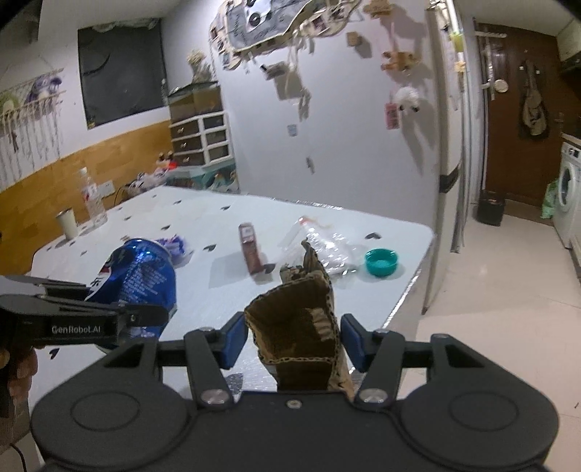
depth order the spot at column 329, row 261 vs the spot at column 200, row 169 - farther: spot at column 200, row 169
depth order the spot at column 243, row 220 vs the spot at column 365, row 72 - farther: spot at column 365, row 72
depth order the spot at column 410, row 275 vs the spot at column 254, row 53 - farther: spot at column 254, row 53
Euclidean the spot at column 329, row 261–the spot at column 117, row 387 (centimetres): 34.3
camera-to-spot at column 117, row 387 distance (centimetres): 5.1
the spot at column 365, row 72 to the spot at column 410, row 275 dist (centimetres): 86.2
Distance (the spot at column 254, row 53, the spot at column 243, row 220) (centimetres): 101.7
